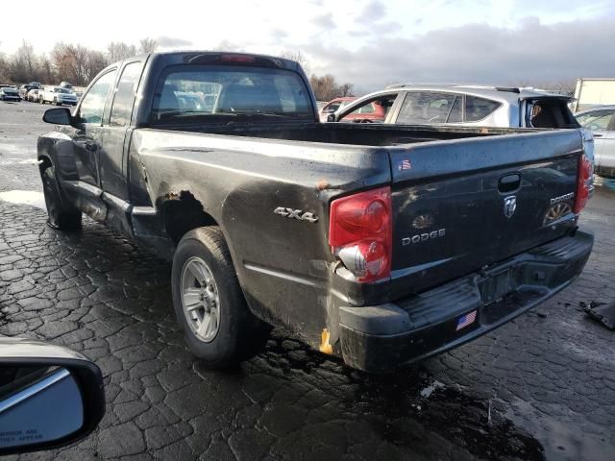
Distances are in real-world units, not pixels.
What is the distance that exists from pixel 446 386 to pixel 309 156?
1808 millimetres

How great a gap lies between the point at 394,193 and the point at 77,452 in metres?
2.04

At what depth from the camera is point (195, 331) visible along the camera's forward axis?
11.0 ft

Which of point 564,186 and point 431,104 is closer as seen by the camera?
point 564,186

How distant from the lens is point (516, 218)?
283cm

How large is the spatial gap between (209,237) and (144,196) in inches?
41.4

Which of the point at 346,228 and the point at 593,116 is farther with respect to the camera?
the point at 593,116

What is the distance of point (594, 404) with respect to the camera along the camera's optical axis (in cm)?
301

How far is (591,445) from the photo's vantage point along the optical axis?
104 inches

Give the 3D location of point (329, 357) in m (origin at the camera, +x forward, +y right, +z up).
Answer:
(3.49, 0.15, -0.90)

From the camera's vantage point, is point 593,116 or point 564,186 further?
point 593,116

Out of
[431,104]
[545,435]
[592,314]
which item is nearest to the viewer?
[545,435]

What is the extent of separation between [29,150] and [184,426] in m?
13.9

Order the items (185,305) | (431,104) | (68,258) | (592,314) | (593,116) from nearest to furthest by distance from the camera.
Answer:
(185,305) < (592,314) < (68,258) < (431,104) < (593,116)

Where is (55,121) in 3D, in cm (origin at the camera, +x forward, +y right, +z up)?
(481, -246, 106)

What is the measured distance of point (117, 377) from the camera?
124 inches

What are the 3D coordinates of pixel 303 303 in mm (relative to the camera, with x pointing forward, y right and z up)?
(2465, -22, -367)

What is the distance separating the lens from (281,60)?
15.9 ft

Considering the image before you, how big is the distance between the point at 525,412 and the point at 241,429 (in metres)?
1.66

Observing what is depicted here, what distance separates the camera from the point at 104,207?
4535 mm

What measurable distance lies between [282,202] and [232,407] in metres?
1.31

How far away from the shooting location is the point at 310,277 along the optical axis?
238 cm

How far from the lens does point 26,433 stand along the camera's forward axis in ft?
3.79
